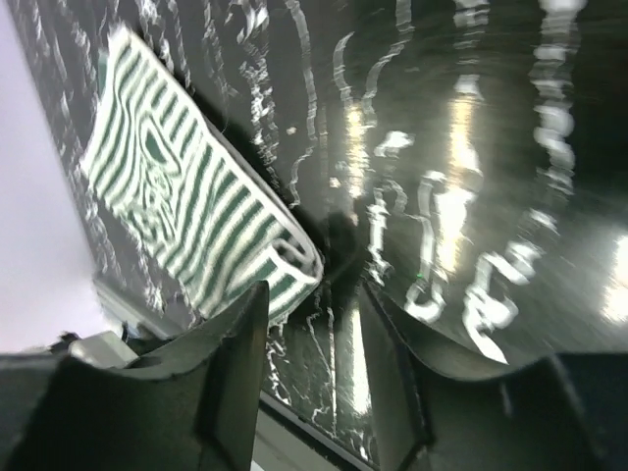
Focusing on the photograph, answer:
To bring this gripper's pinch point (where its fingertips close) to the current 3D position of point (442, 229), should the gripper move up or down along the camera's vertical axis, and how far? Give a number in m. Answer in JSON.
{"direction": "up", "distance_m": 0.025}

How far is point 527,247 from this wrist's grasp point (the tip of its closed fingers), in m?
0.113

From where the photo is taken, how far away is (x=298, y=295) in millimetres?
290

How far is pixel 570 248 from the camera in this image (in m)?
0.175

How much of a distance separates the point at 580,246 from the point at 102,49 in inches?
18.34

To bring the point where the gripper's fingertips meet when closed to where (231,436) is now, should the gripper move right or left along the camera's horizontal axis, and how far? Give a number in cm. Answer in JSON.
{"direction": "left", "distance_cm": 1.9}

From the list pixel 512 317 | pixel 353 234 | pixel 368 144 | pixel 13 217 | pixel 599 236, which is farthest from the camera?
pixel 13 217

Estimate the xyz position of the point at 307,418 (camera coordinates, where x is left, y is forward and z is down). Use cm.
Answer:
(1.1, 39.4, 18.4)

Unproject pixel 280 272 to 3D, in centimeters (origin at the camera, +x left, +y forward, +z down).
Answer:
(2.8, 28.9, 2.4)

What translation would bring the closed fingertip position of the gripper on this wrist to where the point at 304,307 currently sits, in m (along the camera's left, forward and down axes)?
(0.010, 0.179, 0.039)

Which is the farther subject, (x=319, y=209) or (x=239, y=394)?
(x=319, y=209)

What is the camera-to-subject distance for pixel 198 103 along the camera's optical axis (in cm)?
32.5

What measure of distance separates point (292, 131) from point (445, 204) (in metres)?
0.117

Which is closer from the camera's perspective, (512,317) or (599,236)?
(599,236)

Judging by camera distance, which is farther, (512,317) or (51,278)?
(51,278)

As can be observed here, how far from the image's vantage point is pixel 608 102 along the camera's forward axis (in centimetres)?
14.8

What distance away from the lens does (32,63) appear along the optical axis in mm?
564

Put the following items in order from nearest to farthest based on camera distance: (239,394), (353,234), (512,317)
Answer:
(239,394) → (512,317) → (353,234)

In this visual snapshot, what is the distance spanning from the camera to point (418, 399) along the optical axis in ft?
0.232

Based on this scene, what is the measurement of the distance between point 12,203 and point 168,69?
0.496 m

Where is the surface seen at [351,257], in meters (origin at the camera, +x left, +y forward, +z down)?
(-0.024, 0.270, 0.013)

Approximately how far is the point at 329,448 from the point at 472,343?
23.3cm

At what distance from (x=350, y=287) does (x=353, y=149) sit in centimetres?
10.1

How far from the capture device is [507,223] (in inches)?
7.48

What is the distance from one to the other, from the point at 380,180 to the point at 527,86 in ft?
0.298

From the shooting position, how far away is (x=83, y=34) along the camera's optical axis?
42.2 centimetres

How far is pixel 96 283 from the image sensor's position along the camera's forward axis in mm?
766
